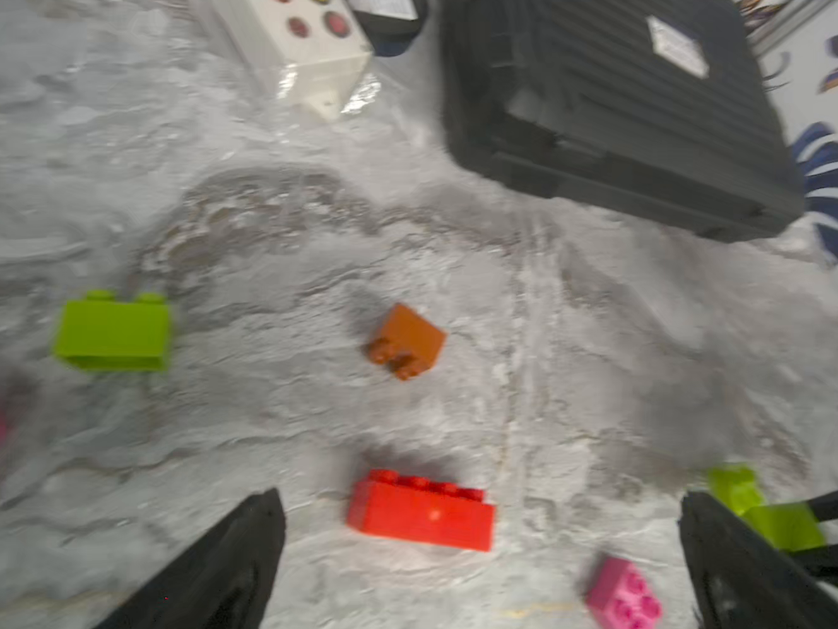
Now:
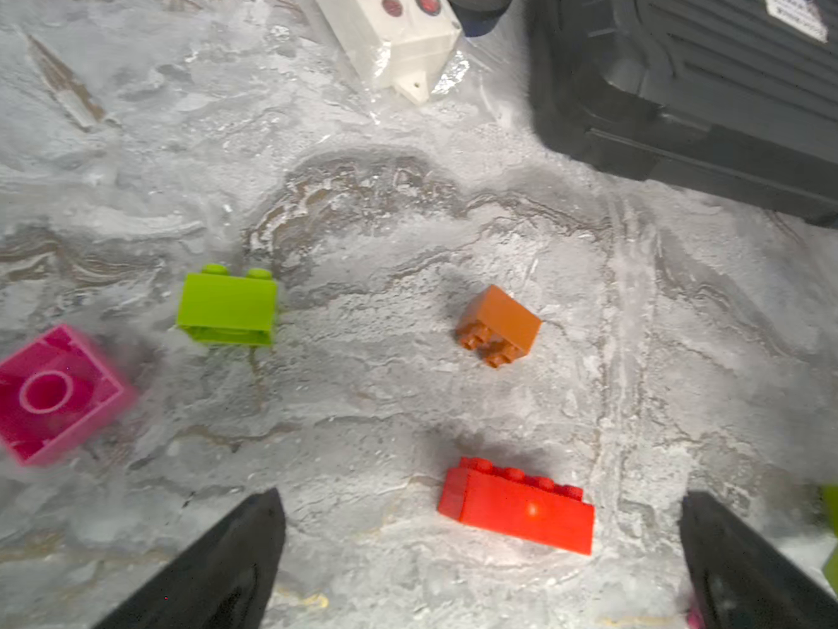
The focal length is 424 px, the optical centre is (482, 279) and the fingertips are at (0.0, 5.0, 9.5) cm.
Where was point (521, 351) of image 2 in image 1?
[427, 363]
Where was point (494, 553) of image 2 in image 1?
[402, 559]
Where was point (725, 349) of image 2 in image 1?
[623, 352]
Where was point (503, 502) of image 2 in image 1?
[410, 509]
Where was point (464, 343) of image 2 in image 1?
[373, 358]
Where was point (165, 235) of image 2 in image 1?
[42, 258]
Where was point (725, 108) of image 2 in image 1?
[616, 136]
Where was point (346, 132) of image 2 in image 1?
[251, 149]
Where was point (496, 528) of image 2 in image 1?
[403, 536]
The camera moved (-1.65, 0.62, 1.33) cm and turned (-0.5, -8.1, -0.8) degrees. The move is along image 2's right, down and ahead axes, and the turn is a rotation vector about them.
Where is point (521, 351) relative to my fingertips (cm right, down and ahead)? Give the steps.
Same point in image 1: (427, 363)
Lens distortion: small
Without the rotation = (427, 363) rotated by (0.5, 8.1, 0.8) degrees = (486, 358)
Disparity in x = 486 - 521 = -35 px
Pixels from centre = 486 - 482 = 4 px
Depth = (focal length × move right - pixels from centre × move ahead) / disparity = (424 × (-1.65) - 4 × 1.33) / (-35) = (-699.6 - 5.32) / (-35) = -704.92 / (-35) = 20.1 cm
Right of the camera ≈ 1.9 cm
Down from the camera ≈ 3.2 cm
From the fingertips = (right, down, depth) - fingertips = (1.9, 3.2, 20.1) - (0.0, 5.0, 9.5) = (1.9, -1.8, 10.6) cm
If I closed now, would that point be between the fingertips? no
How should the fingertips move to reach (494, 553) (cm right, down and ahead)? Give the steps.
Same point in image 1: (402, 559)
Lens distortion: small
Without the rotation = (402, 559) rotated by (0.5, 8.1, 0.8) degrees = (459, 548)
Disparity in x = 459 - 494 = -35 px
Pixels from centre = 459 - 482 = -23 px
Depth = (focal length × move right - pixels from centre × move ahead) / disparity = (424 × (-1.65) - (-23) × 1.33) / (-35) = (-699.6 - (-30.59)) / (-35) = -669.01 / (-35) = 19.1 cm
Right of the camera ≈ 0.6 cm
Down from the camera ≈ 11.6 cm
From the fingertips = (right, down, depth) - fingertips = (0.6, 11.6, 19.1) - (0.0, 5.0, 9.5) = (0.6, 6.6, 9.6) cm
If I closed now, would that point be between the fingertips? no
